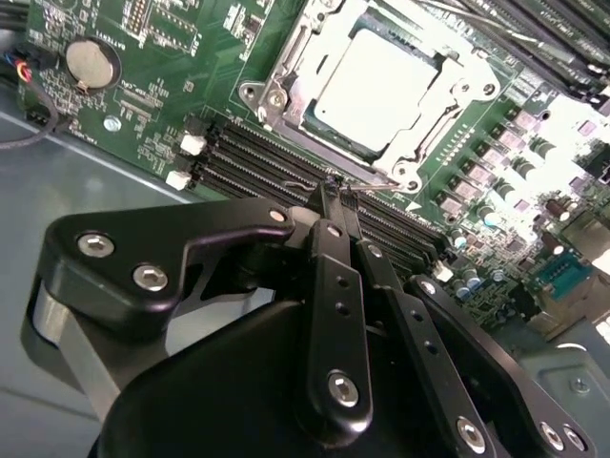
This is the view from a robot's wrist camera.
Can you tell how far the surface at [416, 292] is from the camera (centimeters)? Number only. 11.5
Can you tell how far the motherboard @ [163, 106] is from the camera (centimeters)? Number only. 17.9
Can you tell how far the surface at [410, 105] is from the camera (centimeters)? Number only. 16.8
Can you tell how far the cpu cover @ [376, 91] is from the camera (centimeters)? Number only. 16.5
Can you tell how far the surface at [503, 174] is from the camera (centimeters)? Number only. 19.2
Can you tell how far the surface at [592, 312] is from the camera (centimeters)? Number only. 20.1
